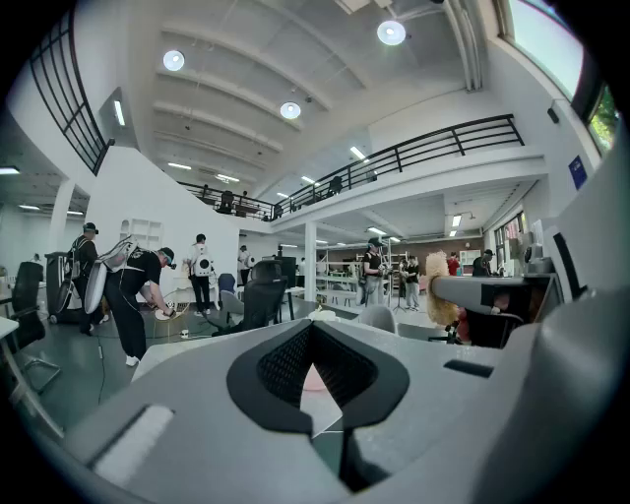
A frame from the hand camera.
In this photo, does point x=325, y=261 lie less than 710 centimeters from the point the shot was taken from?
Yes
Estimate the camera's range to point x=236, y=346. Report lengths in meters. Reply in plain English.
From the viewpoint of this photo, point x=236, y=346 is 0.065 meters away.
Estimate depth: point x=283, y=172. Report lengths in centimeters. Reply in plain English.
The range from the camera to point x=283, y=172 is 528.9 centimeters.
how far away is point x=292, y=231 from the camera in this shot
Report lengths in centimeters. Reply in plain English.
The depth of point x=292, y=231 is 569.6 centimeters.
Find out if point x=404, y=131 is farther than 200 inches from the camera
No
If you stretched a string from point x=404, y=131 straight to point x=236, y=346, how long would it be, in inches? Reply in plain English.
The straight-line distance between point x=404, y=131 and point x=236, y=346 is 171.6 inches.
